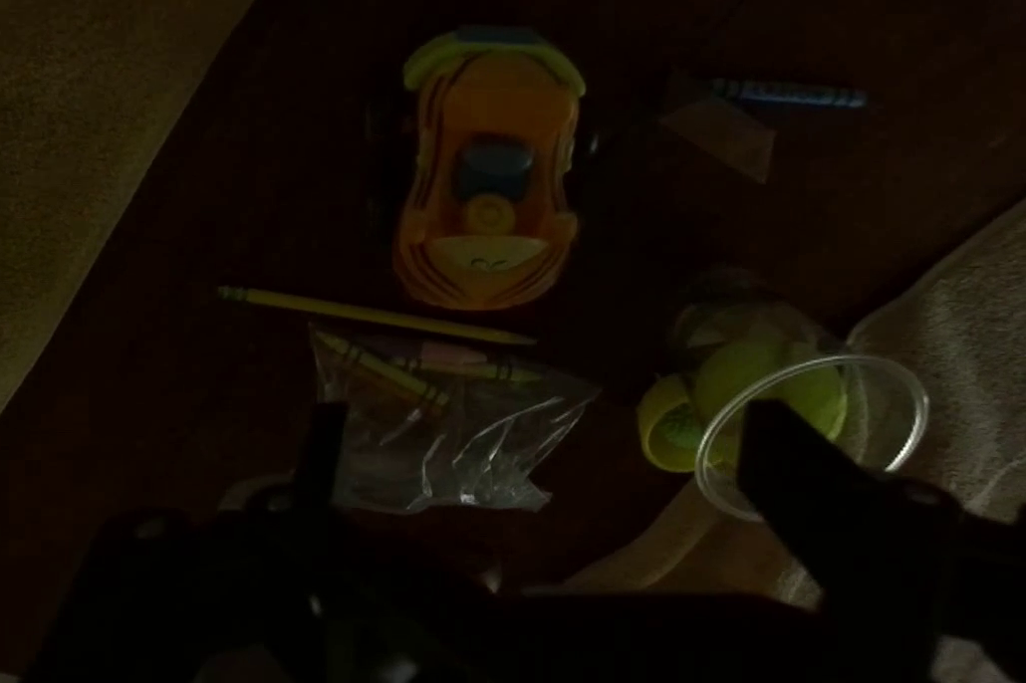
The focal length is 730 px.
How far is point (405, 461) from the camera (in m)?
0.393
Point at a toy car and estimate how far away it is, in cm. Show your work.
Location: (484, 233)
Opposite edges: (481, 309), (497, 28)
Size in pixels = √((497 - 481)² + (309 - 28)²) = 281 px
True size ≈ 11.5 cm
Distance from the camera = focal length × true size / size in pixels = 730 × 11.5 / 281 = 29.9 cm
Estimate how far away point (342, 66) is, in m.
0.314
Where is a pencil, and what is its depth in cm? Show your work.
Location: (312, 306)
Opposite edges: (218, 290), (534, 341)
Size in pixels = √((534 - 218)² + (341 - 290)²) = 320 px
True size ≈ 16.9 cm
Distance from the camera = focal length × true size / size in pixels = 730 × 16.9 / 320 = 38.6 cm
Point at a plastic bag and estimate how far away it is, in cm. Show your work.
Location: (462, 412)
Opposite edges: (434, 505), (456, 345)
Size in pixels = √((456 - 434)² + (505 - 345)²) = 162 px
True size ≈ 8.8 cm
Distance from the camera = focal length × true size / size in pixels = 730 × 8.8 / 162 = 39.7 cm
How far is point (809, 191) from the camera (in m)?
0.356
